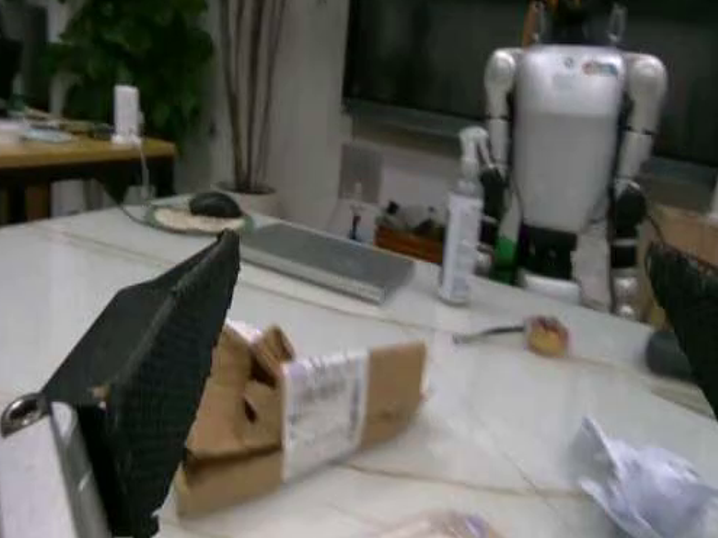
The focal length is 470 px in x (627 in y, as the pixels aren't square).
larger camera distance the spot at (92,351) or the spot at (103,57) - the spot at (103,57)
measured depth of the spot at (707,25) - 1.79m
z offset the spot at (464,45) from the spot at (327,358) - 1.87m
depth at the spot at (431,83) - 2.35m
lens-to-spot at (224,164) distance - 3.11m
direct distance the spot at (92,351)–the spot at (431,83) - 2.41m
